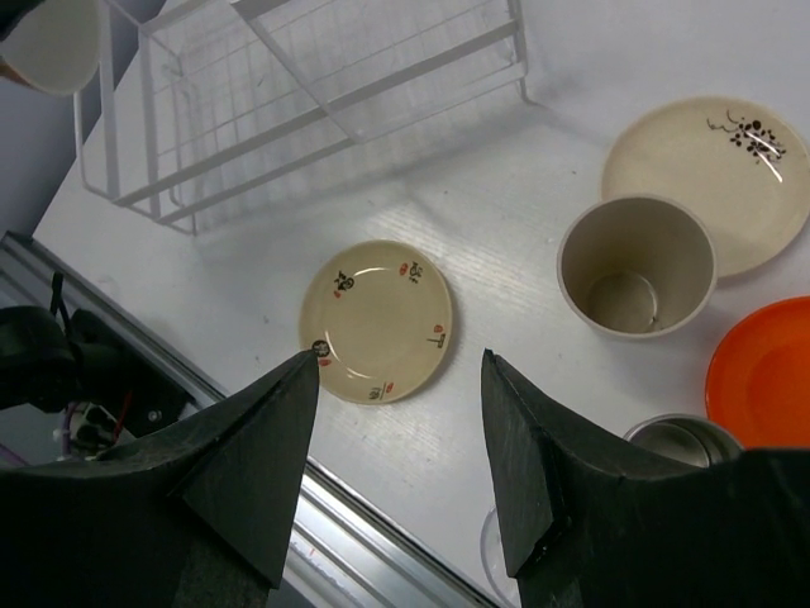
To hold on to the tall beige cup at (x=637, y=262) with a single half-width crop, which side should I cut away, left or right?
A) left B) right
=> A) left
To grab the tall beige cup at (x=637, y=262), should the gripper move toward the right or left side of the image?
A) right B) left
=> A) right
